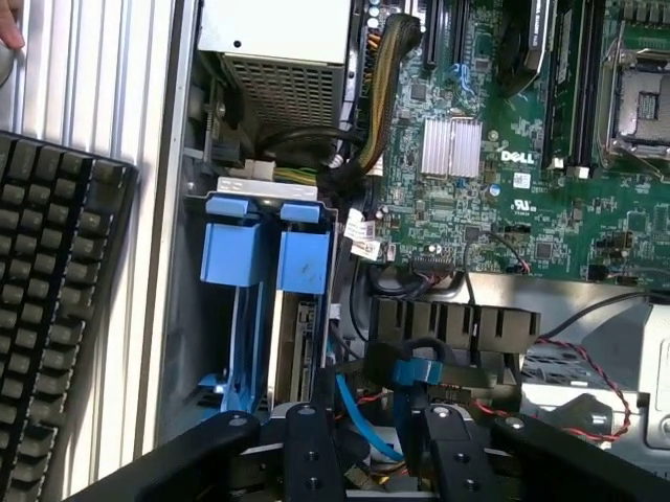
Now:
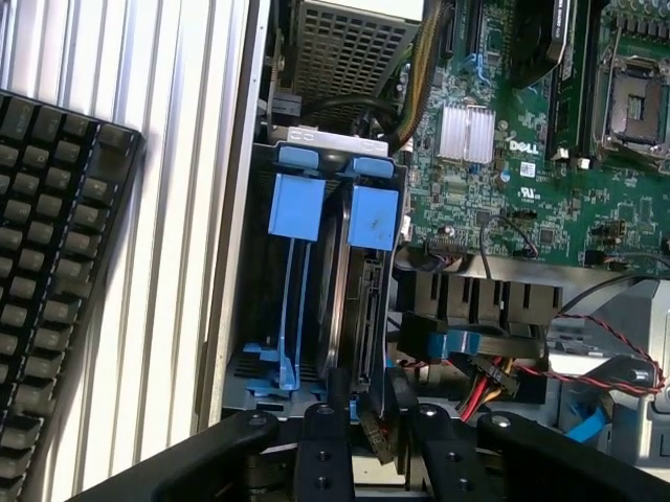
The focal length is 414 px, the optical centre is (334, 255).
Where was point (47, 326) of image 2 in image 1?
[55, 347]
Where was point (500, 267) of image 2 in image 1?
[493, 284]
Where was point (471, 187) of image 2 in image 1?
[459, 202]
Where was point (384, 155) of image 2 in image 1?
[313, 199]
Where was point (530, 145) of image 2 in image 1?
[524, 155]
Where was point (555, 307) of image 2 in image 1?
[532, 335]
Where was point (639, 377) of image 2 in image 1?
[596, 421]
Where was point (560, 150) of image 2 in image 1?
[555, 159]
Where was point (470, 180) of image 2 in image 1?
[458, 195]
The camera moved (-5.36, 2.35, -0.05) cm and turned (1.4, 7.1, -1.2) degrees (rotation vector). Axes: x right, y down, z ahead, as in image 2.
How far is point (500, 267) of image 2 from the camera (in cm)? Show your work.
Match in image 1: (493, 284)
Lens distortion: small
Without the rotation = (493, 284) rotated by (-1.4, -7.1, 1.2) degrees = (436, 296)
Parallax in x = 436 − 500 = -64 px
Pixels from centre = 436 − 334 = 102 px
Depth = (focal length × move right − pixels from centre × move ahead) ÷ parallax = (414 × (-5.36) − 102 × (-0.05)) ÷ (-64) = (-2219.04 − (-5.1)) ÷ (-64) = -2213.94 ÷ (-64) = 34.6 cm
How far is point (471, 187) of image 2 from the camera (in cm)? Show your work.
Match in image 1: (459, 202)
Lens distortion: small
Without the rotation = (459, 202) rotated by (-1.4, -7.1, 1.2) degrees = (405, 216)
Parallax in x = 405 − 471 = -66 px
Pixels from centre = 405 − 334 = 71 px
Depth = (focal length × move right − pixels from centre × move ahead) ÷ parallax = (414 × (-5.36) − 71 × (-0.05)) ÷ (-66) = (-2219.04 − (-3.55)) ÷ (-66) = -2215.49 ÷ (-66) = 33.6 cm
